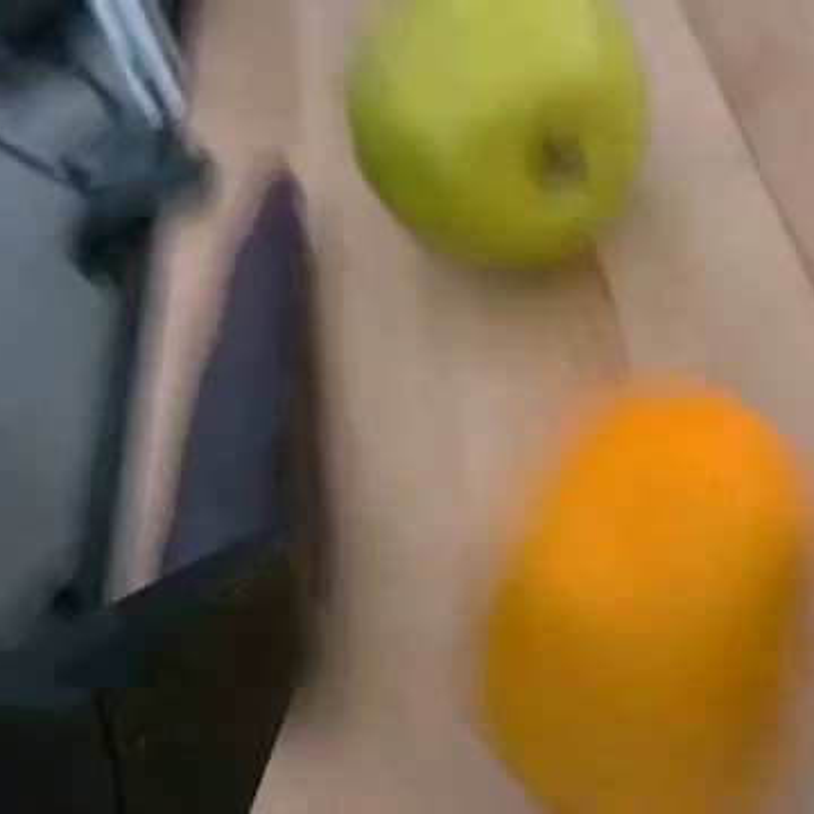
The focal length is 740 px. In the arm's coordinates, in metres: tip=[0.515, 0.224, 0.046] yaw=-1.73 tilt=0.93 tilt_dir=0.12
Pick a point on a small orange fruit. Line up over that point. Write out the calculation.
Small orange fruit: pixel (650, 591)
Spot straight below the gripper: (588, 540)
Gap right in the image: about 0.008 m
Gap up in the image: about -0.009 m
Image right, in the arm's axes = (cos(yaw), sin(yaw)) = (cos(-1.73), sin(-1.73)) = (-0.159, -0.987)
Image up, in the arm's axes = (-sin(yaw), cos(yaw)) = (0.987, -0.159)
Move = gap right * image right + gap up * image up = 0.008 * (-0.159, -0.987) + (-0.009) * (0.987, -0.159) = (-0.010, -0.006) m
Target = tip + move = (0.515, 0.224) + (-0.010, -0.006) = (0.505, 0.218) m
Distance to move = sqrt((-0.010)^2 + (-0.006)^2) = 0.012 m
Lined up to begin with (within 0.02 m)? 0.012 < 0.02, so yes
